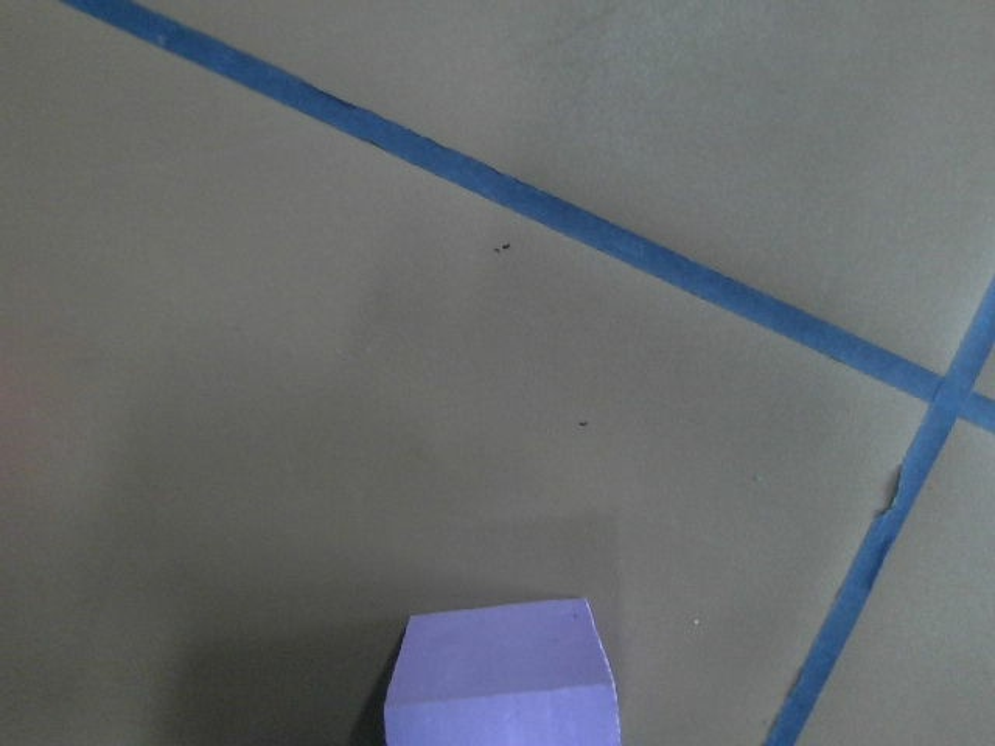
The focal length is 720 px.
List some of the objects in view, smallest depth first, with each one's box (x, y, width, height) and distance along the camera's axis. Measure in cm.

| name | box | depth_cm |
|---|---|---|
| purple cube | [384, 598, 236, 148] | 19.5 |
| blue tape | [62, 0, 879, 401] | 23.5 |
| blue tape | [766, 280, 229, 466] | 24.1 |

